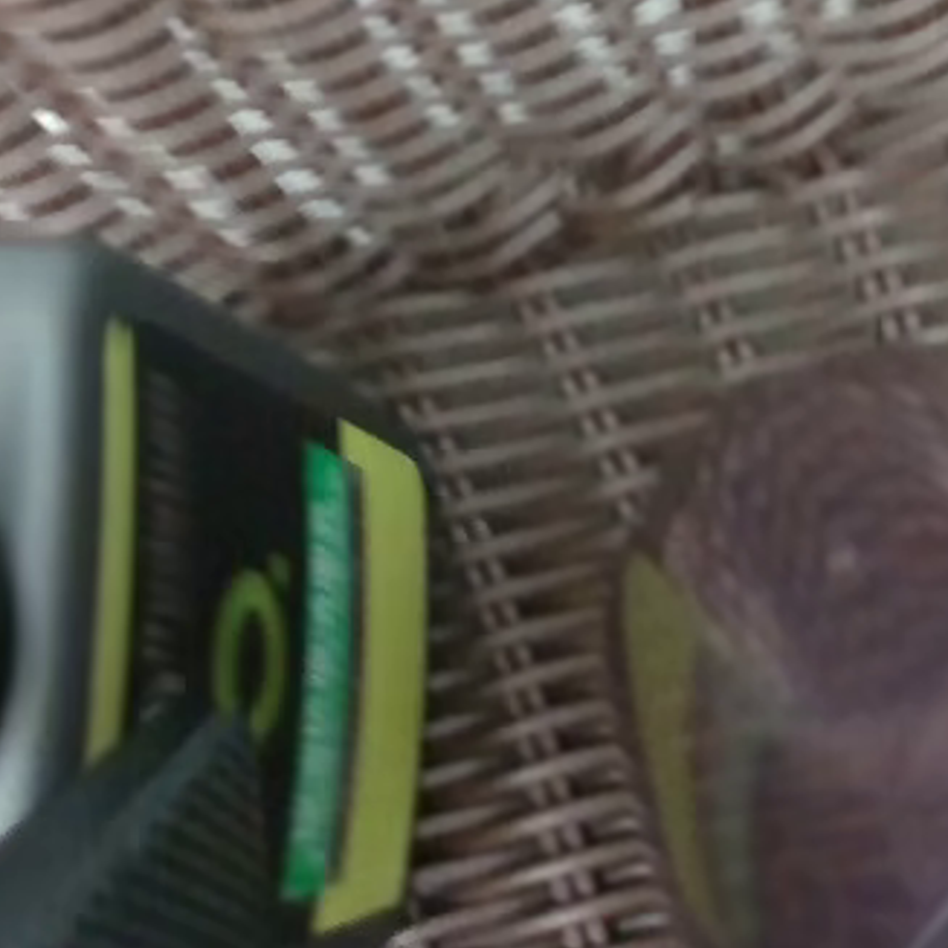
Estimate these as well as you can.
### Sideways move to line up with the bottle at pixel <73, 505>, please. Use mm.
left 49 mm

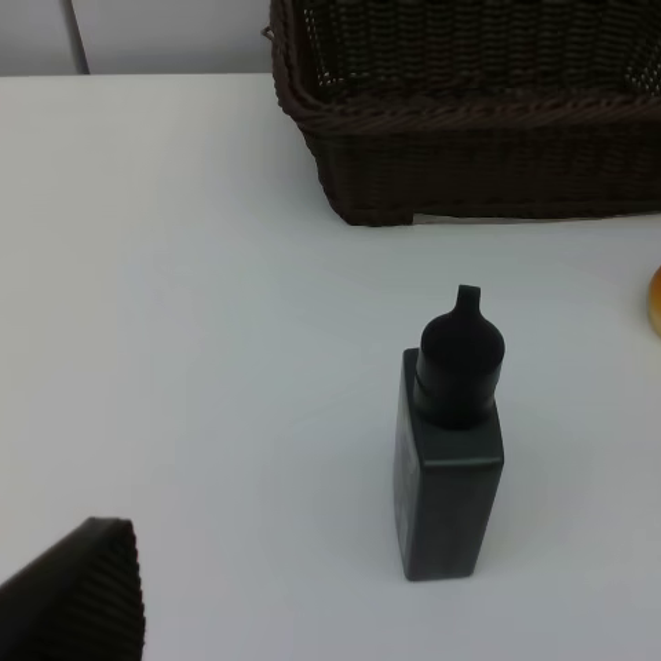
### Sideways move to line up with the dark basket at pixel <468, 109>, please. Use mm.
right 42 mm

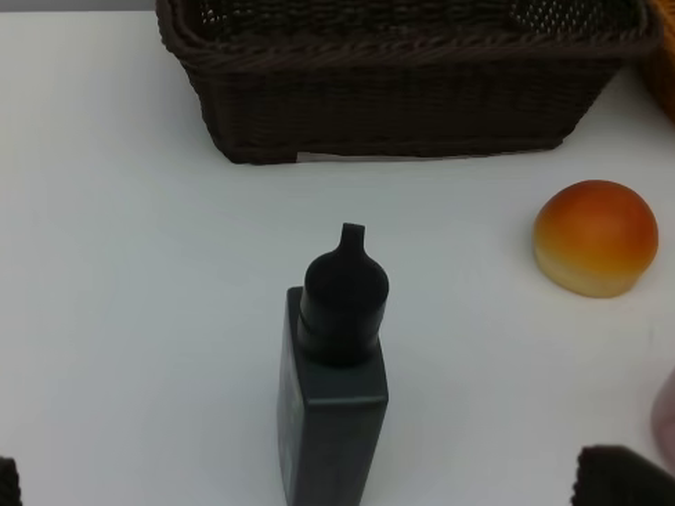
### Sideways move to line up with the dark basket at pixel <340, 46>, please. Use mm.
right 35 mm

